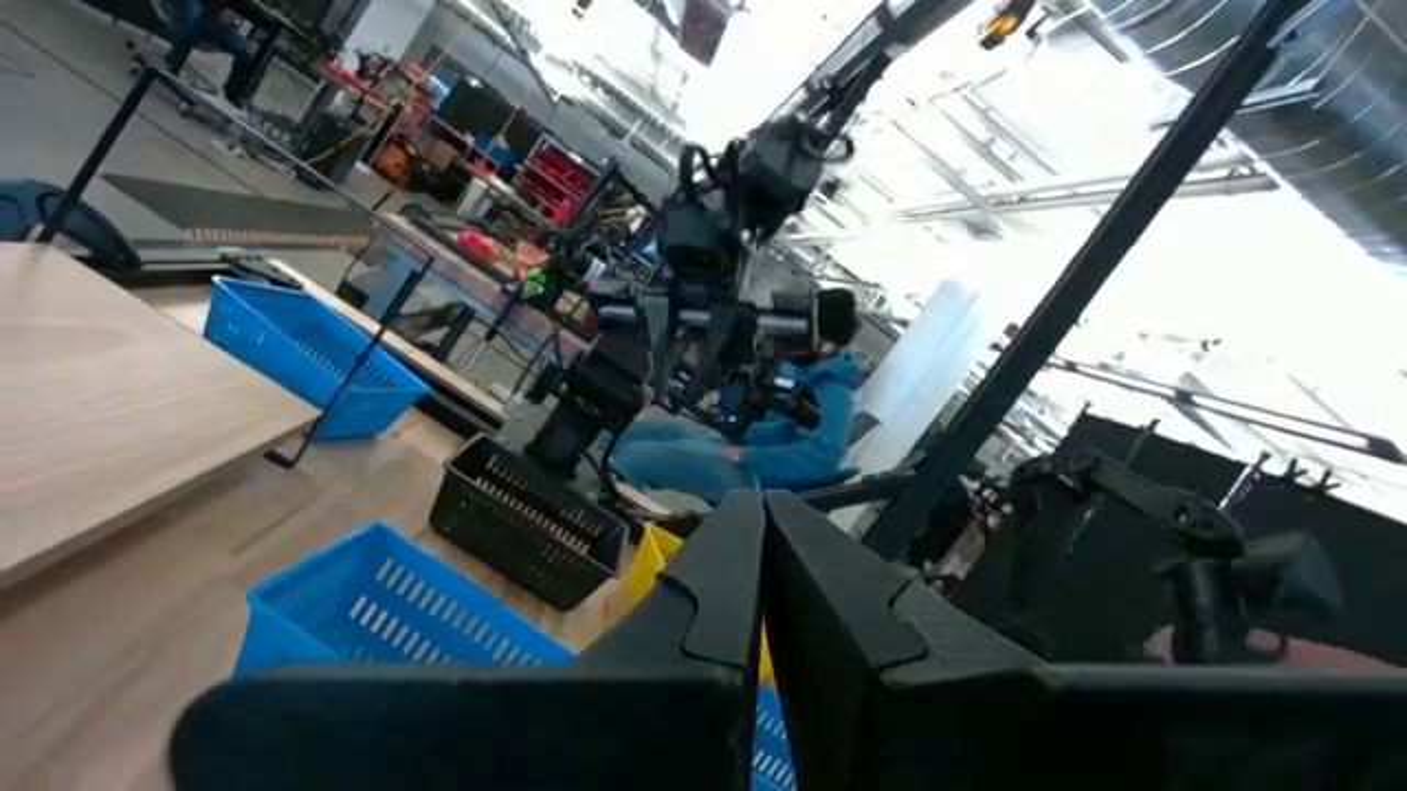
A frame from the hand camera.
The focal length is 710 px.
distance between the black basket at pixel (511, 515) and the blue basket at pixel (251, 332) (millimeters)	238
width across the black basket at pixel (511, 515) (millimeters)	146
